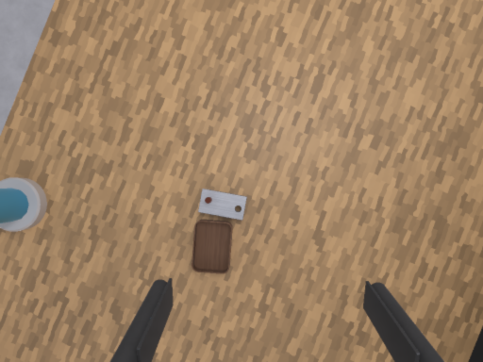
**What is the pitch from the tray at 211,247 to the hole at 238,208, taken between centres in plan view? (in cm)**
7.6

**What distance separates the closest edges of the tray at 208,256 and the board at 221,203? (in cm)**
0.8

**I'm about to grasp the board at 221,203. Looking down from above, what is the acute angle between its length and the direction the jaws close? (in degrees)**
10

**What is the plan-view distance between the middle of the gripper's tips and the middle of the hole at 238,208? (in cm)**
2.4

